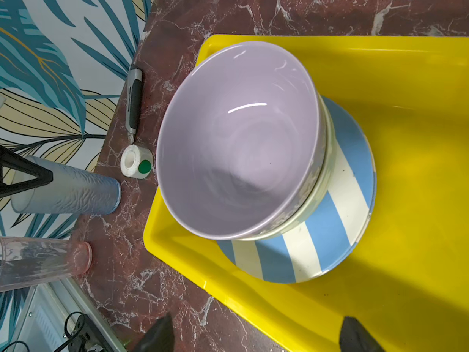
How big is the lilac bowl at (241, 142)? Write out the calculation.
Physical size ~ 15.5 cm
Opposite edges: (215, 53), (262, 233)
Size in pixels = sqrt((262 - 215)**2 + (233 - 53)**2) = 186 px
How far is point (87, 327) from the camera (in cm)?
46.7
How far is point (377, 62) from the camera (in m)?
0.21
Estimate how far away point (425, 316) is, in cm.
23.6
